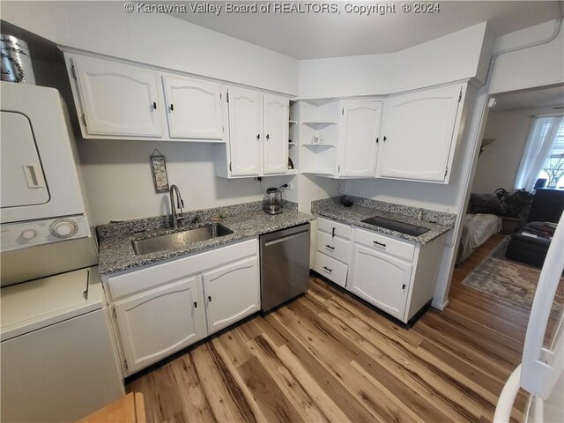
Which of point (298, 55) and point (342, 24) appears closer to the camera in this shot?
point (342, 24)

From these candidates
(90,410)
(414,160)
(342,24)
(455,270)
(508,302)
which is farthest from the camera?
(455,270)

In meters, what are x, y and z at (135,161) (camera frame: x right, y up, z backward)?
(-1.17, 0.40, -1.77)

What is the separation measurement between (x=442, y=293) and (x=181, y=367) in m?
2.42

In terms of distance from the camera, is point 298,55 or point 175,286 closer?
point 175,286

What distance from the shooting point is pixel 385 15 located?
1.45m

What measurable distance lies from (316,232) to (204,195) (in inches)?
50.8

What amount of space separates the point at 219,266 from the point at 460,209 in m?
2.15

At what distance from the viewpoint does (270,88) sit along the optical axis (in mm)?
2037

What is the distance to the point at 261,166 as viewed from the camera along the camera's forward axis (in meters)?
2.13

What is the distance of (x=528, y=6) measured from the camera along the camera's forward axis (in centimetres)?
133

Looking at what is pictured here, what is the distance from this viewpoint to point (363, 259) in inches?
85.6

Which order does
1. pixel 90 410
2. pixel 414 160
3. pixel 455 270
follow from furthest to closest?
pixel 455 270, pixel 414 160, pixel 90 410

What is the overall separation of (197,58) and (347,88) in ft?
4.35

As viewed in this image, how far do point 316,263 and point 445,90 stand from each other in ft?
6.69

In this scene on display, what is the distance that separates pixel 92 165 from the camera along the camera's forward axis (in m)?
1.61

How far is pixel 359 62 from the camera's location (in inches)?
80.1

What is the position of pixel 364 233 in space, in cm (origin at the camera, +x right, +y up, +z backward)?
(78, -21, -212)

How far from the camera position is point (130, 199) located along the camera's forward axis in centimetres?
180

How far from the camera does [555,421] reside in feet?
1.77

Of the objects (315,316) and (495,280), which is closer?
(315,316)

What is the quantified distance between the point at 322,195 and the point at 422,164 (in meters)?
1.09

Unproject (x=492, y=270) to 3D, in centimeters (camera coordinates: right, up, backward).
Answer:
(282, -79, -298)
